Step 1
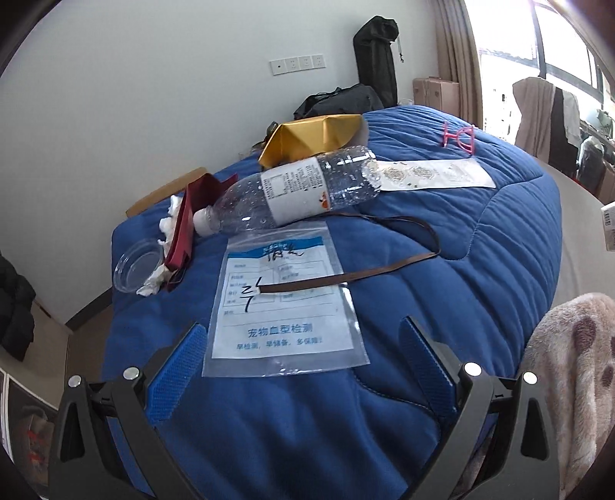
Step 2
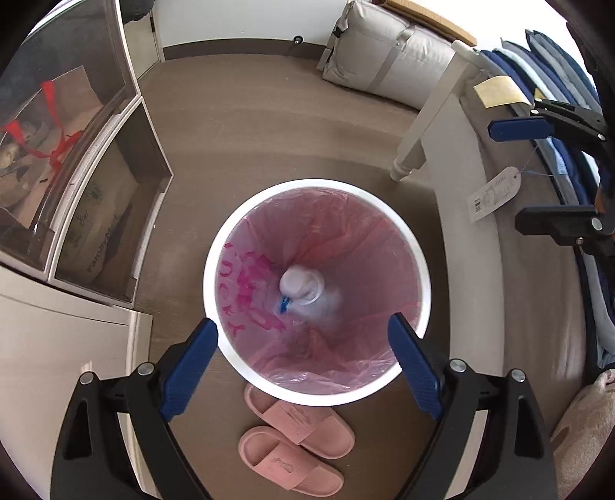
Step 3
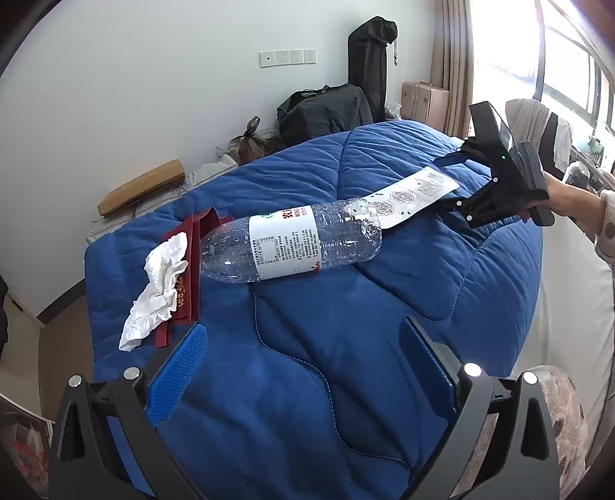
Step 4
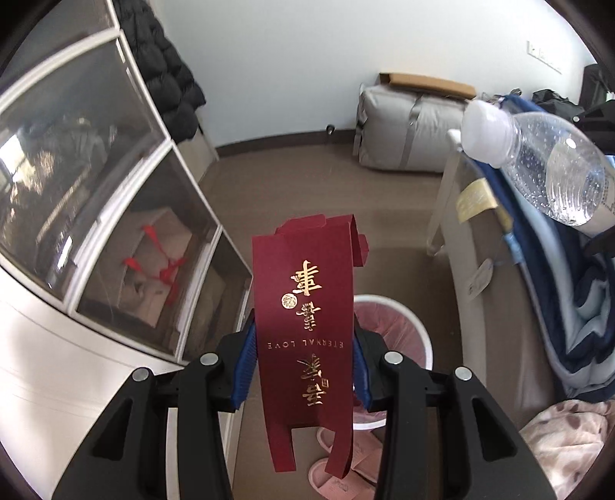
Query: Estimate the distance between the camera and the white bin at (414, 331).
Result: 15.9 inches
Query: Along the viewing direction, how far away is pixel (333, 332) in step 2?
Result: 16.3 inches
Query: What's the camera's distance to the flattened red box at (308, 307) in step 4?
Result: 4.0 inches
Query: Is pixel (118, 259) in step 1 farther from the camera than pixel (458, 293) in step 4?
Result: No
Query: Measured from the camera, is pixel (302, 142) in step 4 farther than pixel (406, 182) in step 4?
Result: Yes
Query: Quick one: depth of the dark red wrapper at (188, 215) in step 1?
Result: 8.8 inches
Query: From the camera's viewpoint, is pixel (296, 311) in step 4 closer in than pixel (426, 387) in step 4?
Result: No
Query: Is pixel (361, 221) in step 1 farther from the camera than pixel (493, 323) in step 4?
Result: No
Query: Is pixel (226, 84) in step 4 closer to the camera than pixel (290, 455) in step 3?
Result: No
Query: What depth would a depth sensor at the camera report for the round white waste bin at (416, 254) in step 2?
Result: 10.7 inches
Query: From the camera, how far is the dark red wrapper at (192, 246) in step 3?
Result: 7.5 inches
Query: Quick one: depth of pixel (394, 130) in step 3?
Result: 17.7 inches
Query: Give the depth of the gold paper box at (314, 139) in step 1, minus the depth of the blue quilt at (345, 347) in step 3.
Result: 2.0 inches
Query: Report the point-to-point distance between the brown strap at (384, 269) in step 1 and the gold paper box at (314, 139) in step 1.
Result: 6.0 inches
